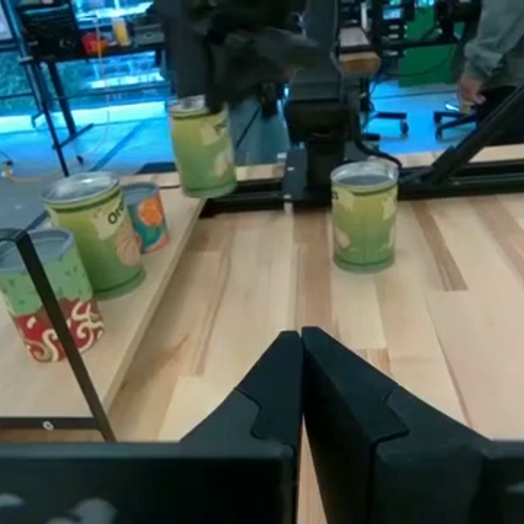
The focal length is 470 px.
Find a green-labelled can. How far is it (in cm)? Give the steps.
Location: (363, 181)
Opposite edges: (363, 162), (363, 271)
Apparent size = 271 - 162 = 109 px
Physical size: about 11.5 cm
Distance = focal length * physical size / apparent size = 470 * 11.5 / 109 = 49.6 cm
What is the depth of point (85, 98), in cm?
364.6
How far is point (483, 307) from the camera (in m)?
0.43
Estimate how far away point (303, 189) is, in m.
0.65
